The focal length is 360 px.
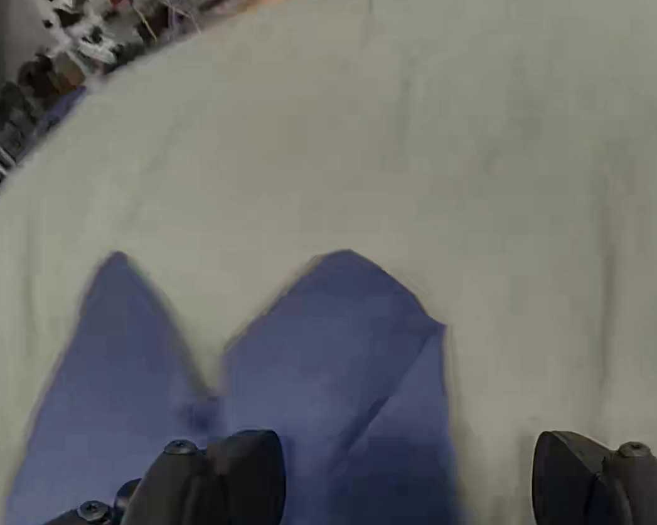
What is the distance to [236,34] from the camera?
0.534 meters

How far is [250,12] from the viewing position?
0.602 m

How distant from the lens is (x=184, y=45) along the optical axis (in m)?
0.652

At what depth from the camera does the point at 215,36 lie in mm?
585
